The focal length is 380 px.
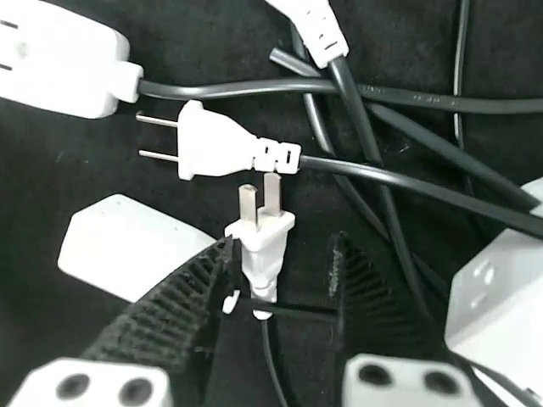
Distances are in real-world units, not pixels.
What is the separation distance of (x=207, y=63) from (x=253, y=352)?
11.0cm

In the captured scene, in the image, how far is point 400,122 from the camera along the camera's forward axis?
0.117 metres

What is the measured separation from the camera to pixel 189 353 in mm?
85

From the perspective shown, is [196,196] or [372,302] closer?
[372,302]

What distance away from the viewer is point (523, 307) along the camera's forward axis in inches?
3.72

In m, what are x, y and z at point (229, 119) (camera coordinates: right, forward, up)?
(-0.012, 0.121, 0.025)

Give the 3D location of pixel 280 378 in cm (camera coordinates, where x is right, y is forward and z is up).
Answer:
(0.5, 15.5, -7.2)

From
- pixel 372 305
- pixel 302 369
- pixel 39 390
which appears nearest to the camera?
pixel 39 390

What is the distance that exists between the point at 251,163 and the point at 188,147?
0.020 meters

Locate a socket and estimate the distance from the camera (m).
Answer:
(59, 51), 0.113 m

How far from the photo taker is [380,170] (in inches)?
4.32

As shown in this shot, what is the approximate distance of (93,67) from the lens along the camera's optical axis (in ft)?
0.378

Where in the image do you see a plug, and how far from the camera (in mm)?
[259,246], 123 mm

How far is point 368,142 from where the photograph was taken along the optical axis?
11.6 cm

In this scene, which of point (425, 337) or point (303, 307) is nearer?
point (425, 337)

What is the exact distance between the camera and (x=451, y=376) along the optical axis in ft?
0.245

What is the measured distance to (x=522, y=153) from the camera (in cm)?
12.6

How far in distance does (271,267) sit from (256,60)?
0.069 metres

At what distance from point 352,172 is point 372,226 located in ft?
0.104

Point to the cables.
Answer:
[380, 172]
